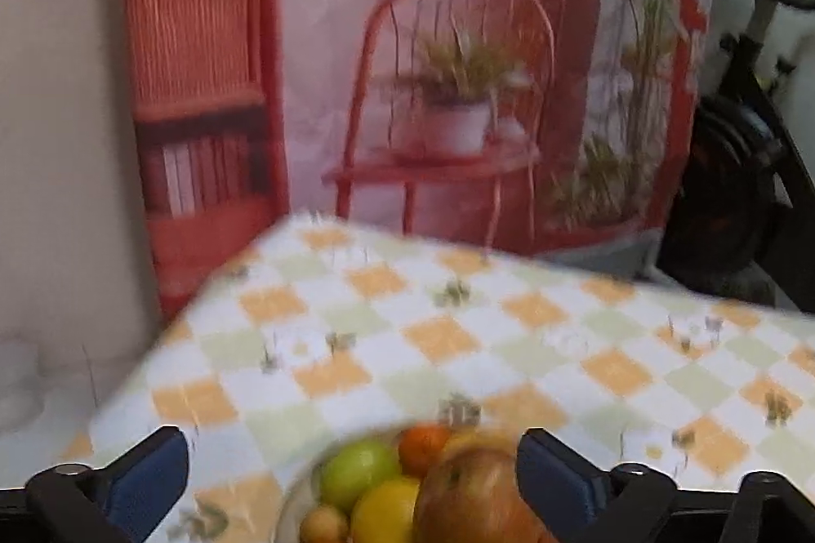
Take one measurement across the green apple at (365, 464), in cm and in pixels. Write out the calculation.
True span ≈ 5.3 cm
Opposite edges: (320, 500), (390, 445)
Span in the image = √((390 - 320)² + (500 - 445)²) = 89 px
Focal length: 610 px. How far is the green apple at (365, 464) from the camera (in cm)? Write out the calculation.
Distance from the camera = focal length · true span / span in the image = 610 · 5.3 / 89 = 36.3 cm
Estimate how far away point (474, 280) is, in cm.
62.4
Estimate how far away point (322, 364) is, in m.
0.497
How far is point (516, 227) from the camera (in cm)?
120.3
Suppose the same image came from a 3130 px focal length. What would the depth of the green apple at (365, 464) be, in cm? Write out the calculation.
Distance from the camera = focal length · true span / span in the image = 3130 · 5.3 / 89 = 186.4 cm
